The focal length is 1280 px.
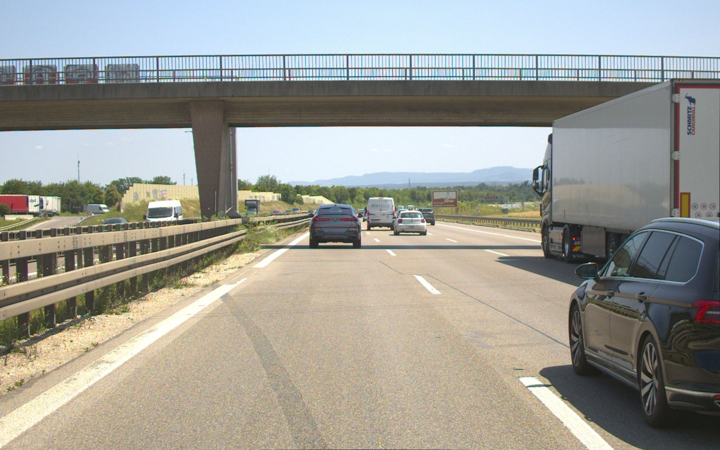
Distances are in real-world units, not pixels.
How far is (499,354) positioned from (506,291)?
10.6 metres

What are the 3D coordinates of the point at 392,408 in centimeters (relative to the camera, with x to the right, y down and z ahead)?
(27, 147, 1008)

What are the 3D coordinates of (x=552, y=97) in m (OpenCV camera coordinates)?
(7.35, -4.62, 48.49)

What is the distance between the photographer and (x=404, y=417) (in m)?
9.61

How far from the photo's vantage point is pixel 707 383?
7.62m

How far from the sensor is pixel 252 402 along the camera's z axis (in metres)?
10.4

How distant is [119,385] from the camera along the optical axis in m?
11.3

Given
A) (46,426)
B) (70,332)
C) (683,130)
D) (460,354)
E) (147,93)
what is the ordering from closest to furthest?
(46,426), (460,354), (70,332), (683,130), (147,93)

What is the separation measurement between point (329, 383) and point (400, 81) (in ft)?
124

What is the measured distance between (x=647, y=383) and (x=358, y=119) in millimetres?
40589

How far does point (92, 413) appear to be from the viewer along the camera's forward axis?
9760 millimetres

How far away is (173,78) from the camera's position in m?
58.7

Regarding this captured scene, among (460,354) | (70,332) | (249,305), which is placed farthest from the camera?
(249,305)

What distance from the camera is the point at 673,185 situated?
81.8 ft

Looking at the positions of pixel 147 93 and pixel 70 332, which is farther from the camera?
pixel 147 93

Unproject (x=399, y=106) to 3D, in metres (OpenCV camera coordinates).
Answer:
(1.64, -4.38, 49.71)

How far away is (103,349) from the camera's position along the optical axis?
14.3 meters

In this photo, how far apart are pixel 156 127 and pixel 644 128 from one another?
93.0ft

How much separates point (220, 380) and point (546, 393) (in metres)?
2.98

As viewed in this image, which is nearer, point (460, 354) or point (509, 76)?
point (460, 354)

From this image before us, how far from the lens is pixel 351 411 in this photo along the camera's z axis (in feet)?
32.5

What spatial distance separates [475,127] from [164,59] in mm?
12734

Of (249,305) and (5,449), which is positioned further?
(249,305)
